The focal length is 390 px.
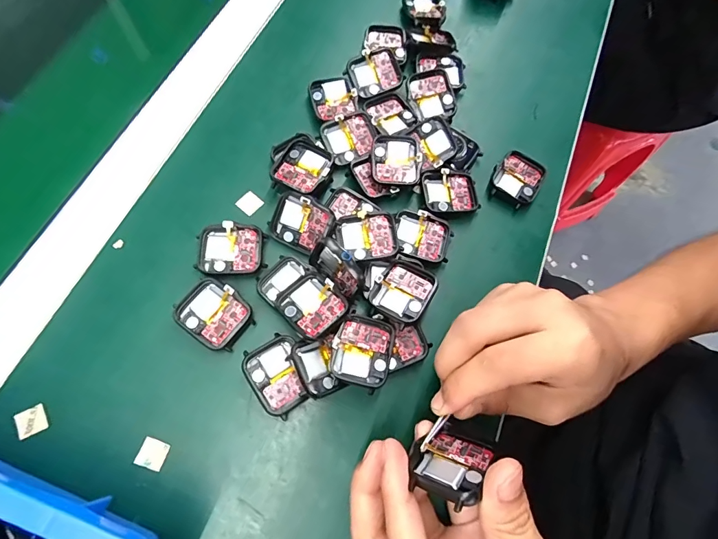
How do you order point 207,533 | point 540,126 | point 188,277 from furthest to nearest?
1. point 540,126
2. point 188,277
3. point 207,533

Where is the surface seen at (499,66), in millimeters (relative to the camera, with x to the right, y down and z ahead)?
(133, -191, 370)

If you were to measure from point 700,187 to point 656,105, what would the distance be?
0.88 metres

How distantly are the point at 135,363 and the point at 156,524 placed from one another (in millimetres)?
94

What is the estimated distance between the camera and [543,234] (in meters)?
0.31

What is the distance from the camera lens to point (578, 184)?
0.93 meters

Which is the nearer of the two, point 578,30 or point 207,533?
point 207,533

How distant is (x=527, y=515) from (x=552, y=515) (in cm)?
22.4

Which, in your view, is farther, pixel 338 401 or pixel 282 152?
pixel 282 152

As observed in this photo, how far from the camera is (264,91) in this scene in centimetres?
33.2

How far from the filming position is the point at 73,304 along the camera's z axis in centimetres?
26.1

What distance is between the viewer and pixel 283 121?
0.32m

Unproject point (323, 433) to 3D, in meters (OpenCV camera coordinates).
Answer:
(-0.023, 0.104, 0.248)

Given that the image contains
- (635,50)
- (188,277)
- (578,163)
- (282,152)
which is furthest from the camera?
(578,163)

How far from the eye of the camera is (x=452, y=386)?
20.8 cm

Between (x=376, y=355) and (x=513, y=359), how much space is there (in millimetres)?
87

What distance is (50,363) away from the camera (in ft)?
0.82

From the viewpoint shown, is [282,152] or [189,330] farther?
[282,152]

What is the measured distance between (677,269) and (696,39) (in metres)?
0.50

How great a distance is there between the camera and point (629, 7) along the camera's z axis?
1.988 feet

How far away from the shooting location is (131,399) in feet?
0.80

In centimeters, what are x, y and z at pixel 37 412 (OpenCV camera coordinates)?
(-19.5, 8.7, 23.8)

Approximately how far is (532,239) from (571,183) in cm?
75.4
